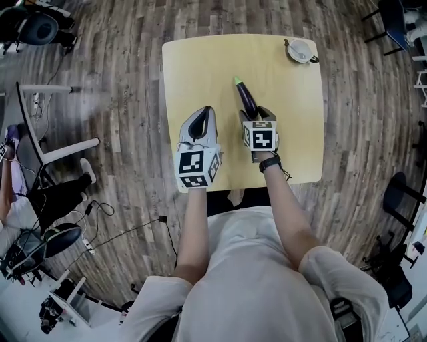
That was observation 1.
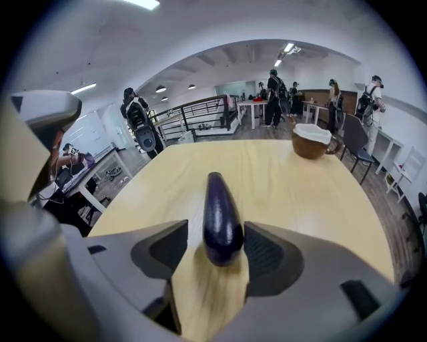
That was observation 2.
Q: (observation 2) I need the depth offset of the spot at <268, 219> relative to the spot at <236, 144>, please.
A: -179 mm
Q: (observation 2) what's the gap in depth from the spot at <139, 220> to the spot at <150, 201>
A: 33 mm
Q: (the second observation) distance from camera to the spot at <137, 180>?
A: 254 mm
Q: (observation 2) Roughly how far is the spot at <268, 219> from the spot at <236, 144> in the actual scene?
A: 233 mm
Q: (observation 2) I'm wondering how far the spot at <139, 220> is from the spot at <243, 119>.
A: 4534 mm
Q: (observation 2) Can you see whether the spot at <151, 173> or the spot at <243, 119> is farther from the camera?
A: the spot at <243, 119>
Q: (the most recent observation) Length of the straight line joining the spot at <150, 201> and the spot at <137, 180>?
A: 120 mm
